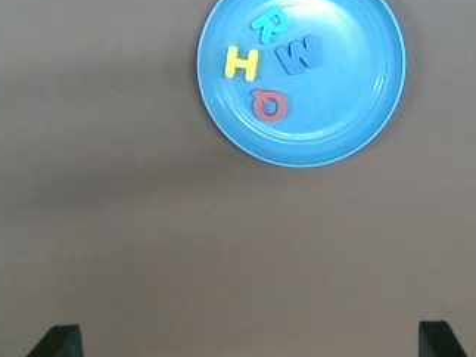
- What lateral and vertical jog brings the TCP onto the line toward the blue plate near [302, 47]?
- 1.0 in to the right, 3.4 in up
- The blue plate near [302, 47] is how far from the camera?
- 21.6 in
